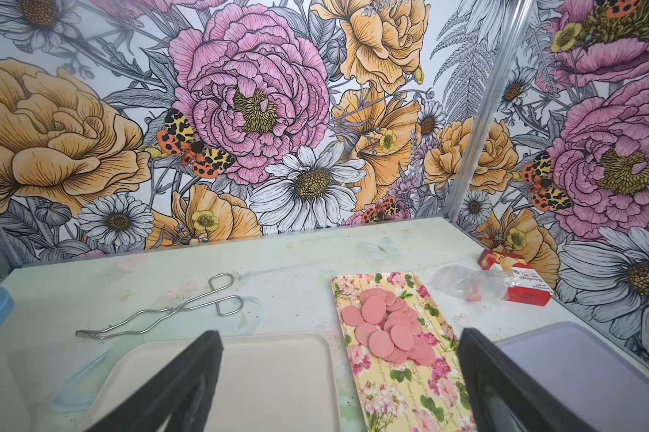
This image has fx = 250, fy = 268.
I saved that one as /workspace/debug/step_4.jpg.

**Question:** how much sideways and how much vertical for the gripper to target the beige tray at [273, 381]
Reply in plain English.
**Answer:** Jog 10.3cm to the left and 29.2cm down.

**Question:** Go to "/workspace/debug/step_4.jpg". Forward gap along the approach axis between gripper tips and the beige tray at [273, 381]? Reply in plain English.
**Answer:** Close to 15.1cm.

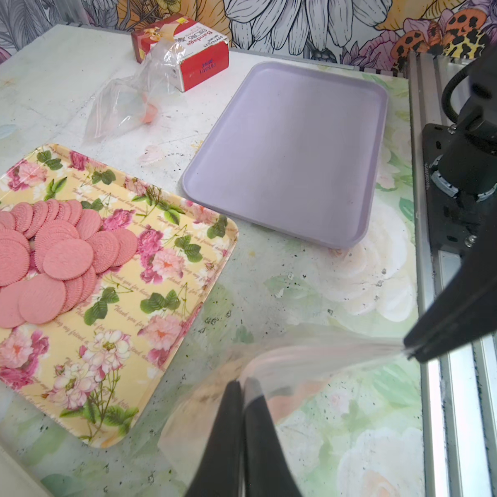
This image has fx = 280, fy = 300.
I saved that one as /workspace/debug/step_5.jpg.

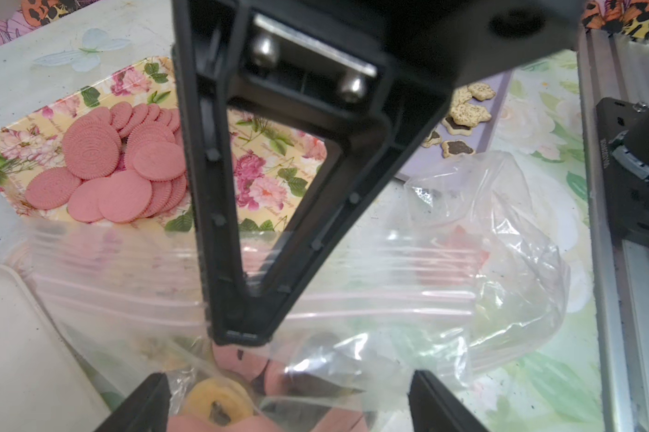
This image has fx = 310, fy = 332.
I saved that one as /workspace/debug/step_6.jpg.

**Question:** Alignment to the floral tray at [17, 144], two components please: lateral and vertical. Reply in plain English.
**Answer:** Adjust 26.9cm to the left and 0.9cm up.

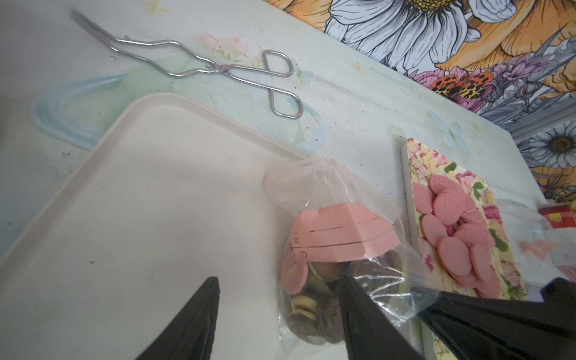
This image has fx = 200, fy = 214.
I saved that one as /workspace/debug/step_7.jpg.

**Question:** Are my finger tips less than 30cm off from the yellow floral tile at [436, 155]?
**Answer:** Nope

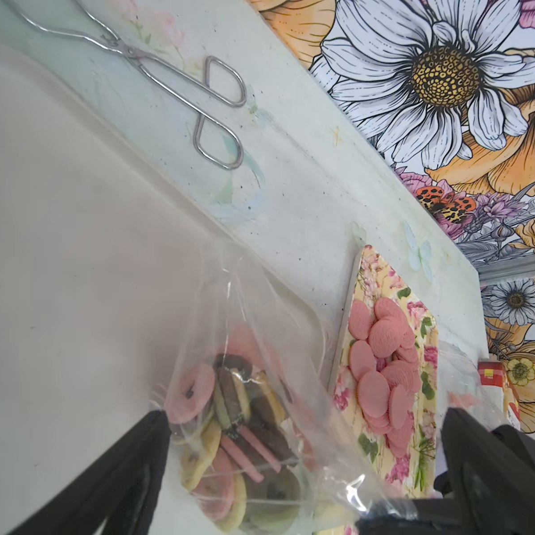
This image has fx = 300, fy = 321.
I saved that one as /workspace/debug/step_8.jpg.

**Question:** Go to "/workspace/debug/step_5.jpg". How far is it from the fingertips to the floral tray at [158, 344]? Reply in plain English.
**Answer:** That's about 17.7cm.

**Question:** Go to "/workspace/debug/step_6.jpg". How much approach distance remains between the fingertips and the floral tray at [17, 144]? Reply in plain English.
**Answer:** Around 23.8cm forward.

